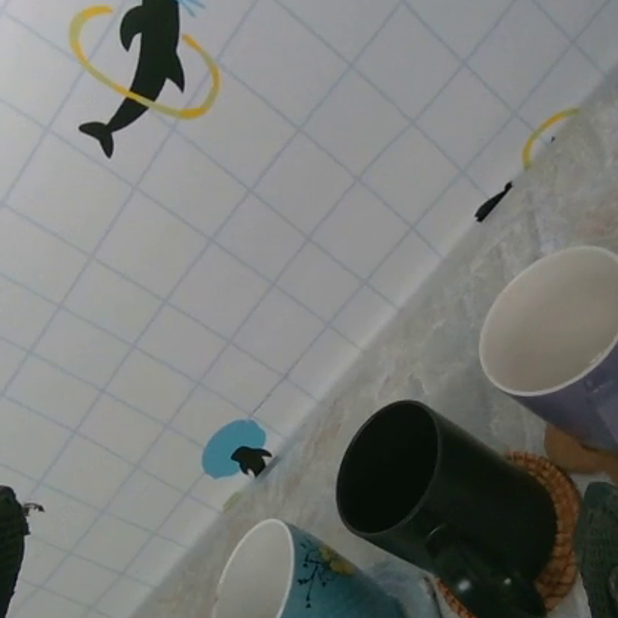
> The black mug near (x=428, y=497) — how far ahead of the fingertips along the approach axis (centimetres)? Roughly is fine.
About 14 cm
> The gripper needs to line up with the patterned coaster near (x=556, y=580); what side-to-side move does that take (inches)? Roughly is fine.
Right: 5 in
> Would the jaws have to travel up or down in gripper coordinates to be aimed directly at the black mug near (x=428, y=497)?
Down
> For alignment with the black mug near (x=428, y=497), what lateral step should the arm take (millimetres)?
Right: 64 mm
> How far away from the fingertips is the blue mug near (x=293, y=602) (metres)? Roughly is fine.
About 0.25 m
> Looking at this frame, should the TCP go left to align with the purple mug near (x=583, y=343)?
No
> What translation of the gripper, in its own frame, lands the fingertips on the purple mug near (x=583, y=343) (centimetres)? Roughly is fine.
Right: 17 cm; down: 9 cm; forward: 23 cm
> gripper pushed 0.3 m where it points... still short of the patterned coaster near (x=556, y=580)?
No
